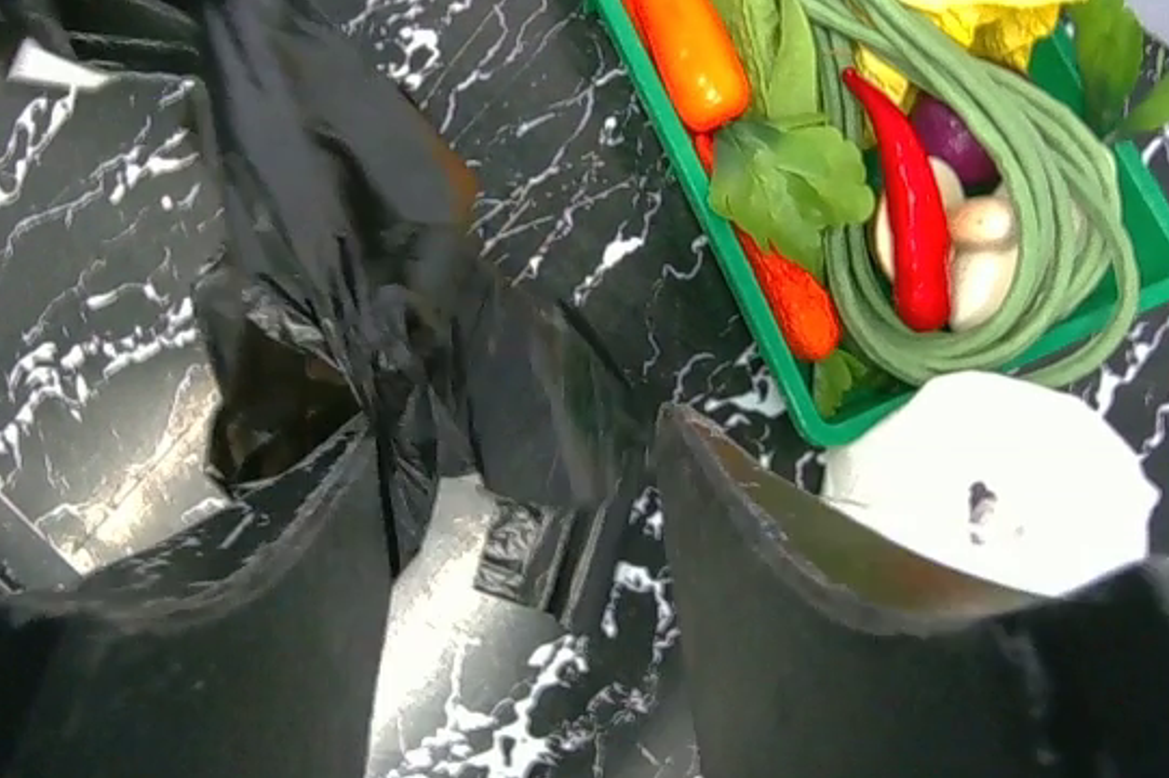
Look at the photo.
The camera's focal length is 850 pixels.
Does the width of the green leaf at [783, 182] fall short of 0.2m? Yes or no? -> Yes
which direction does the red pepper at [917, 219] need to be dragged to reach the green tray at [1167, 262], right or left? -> Right
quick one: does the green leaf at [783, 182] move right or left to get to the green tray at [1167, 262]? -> Right
